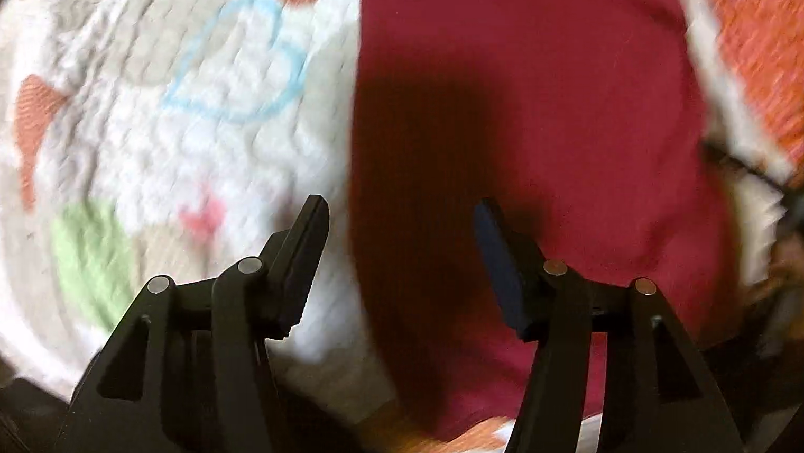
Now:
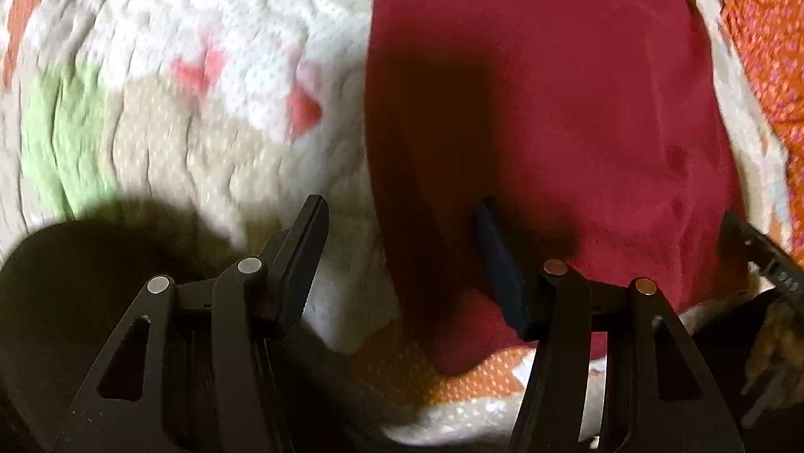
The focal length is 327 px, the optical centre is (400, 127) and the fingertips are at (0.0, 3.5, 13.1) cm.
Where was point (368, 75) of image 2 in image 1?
[353, 218]
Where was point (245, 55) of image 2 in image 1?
[242, 204]
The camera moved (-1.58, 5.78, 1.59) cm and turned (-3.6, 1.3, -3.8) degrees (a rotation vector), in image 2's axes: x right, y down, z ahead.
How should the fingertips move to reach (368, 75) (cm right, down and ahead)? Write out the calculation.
Match in image 1: (353, 218)
Lens distortion: small
With the camera's turn undone = (353, 218) rotated by (3.6, -1.3, 3.8) degrees = (341, 193)
Disparity in y = 193 - 75 = 118 px
Pixels from centre = 193 - 127 = 66 px
Depth = (focal length × move down - pixels from centre × move ahead) / disparity = (327 × 5.78 - 66 × 1.59) / 118 = (1890.06 - 104.94) / 118 = 1785.12 / 118 = 15.1 cm
Right of the camera = (x - centre x) × depth / focal length = (368 - 400) × 15.1 / 327 = -1.5 cm
Down from the camera = (y - centre y) × depth / focal length = (75 - 127) × 15.1 / 327 = -2.4 cm
Offset = (right, down, depth) - fingertips = (-1.5, -2.4, 15.1) - (0.0, 3.5, 13.1) = (-1.5, -5.9, 2.0) cm
Between the fingers? no
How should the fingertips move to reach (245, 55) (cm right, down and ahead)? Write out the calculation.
Match in image 1: (242, 204)
Lens distortion: too large to triangulate
Depth by eye ≈ 13.9 cm
Right of the camera ≈ -7.3 cm
Down from the camera ≈ -3.4 cm
Offset = (right, down, depth) - fingertips = (-7.3, -3.4, 13.9) - (0.0, 3.5, 13.1) = (-7.3, -6.9, 0.8) cm
Between the fingers? no
